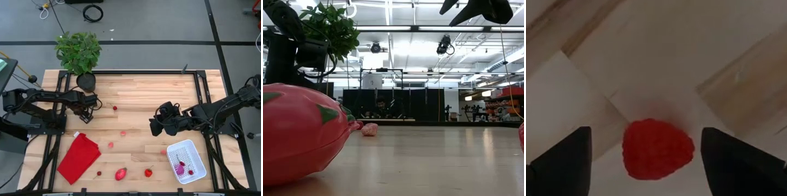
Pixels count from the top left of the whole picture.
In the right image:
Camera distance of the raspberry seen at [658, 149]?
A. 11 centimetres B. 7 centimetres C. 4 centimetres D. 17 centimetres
A
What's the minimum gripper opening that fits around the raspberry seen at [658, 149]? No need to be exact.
3 centimetres
